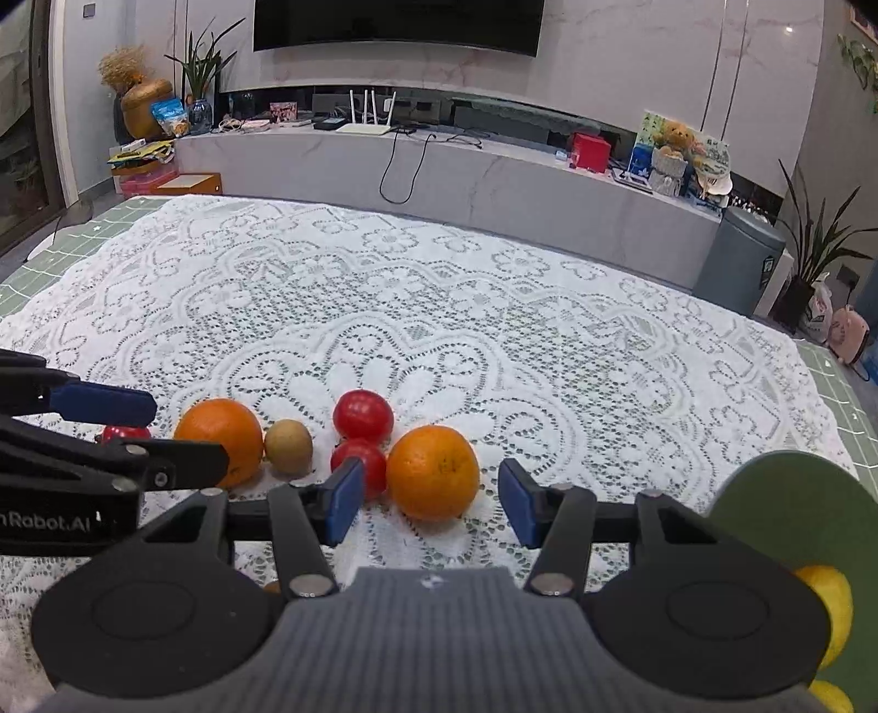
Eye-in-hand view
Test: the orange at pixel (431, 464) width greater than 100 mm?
Nope
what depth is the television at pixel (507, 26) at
1060 mm
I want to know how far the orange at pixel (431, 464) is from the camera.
173 mm
